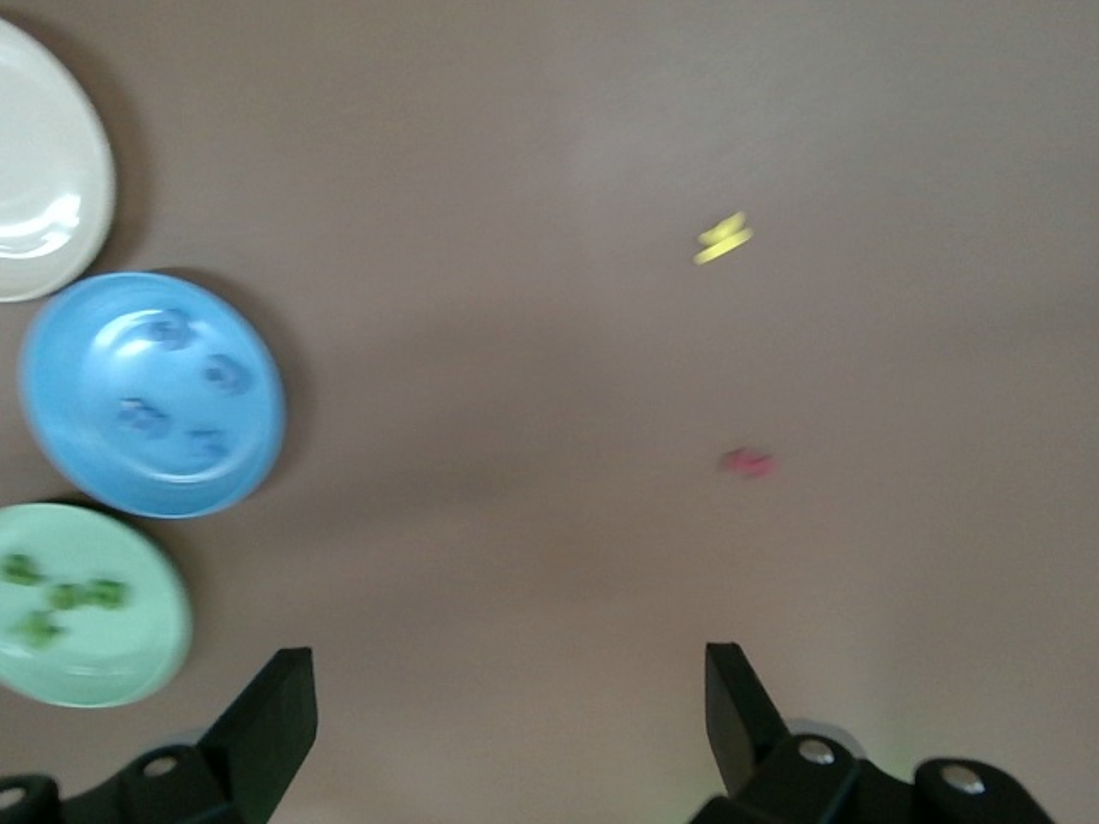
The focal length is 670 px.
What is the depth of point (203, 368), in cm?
52.8
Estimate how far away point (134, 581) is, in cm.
57.0
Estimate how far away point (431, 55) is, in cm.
46.7
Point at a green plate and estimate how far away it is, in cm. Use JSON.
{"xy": [121, 660], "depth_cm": 59.2}
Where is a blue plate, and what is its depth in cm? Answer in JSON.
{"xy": [103, 344], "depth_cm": 52.4}
